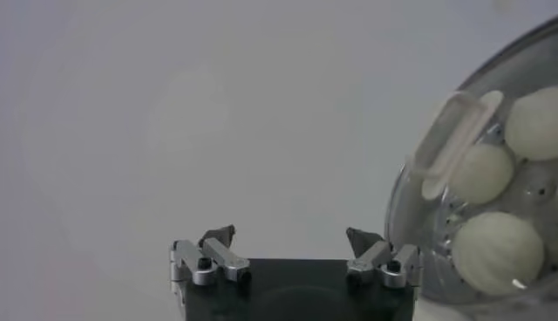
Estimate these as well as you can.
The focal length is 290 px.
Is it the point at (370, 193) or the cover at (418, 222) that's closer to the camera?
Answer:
Should be the cover at (418, 222).
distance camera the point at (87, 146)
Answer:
55.6 centimetres from the camera.
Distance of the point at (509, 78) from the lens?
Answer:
34.2 centimetres from the camera.
